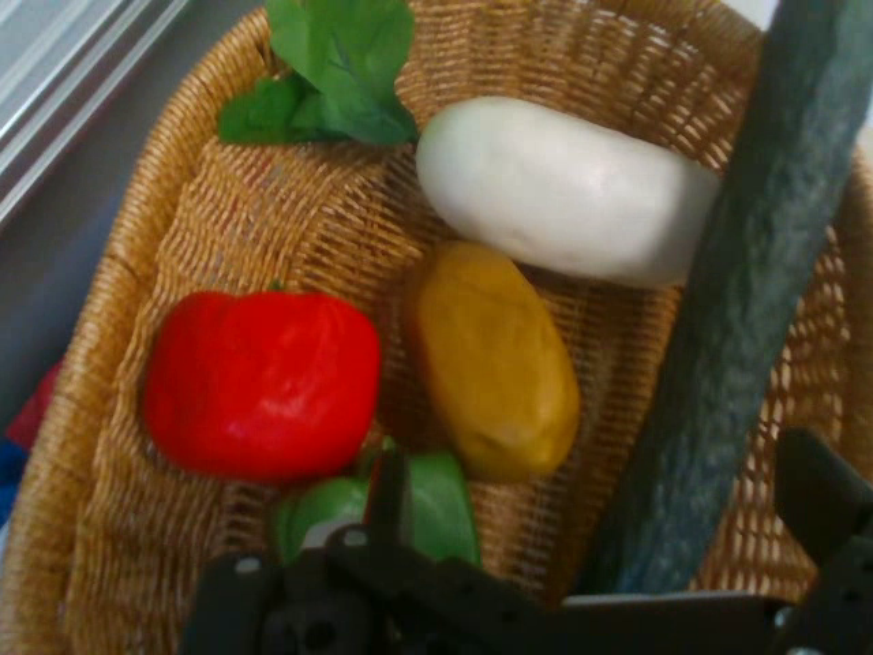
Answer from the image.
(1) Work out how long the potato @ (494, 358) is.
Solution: approx. 91 mm
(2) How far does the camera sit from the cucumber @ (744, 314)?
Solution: approx. 267 mm
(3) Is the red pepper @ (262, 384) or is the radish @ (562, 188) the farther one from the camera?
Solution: the radish
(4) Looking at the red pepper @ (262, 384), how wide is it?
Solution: approx. 77 mm
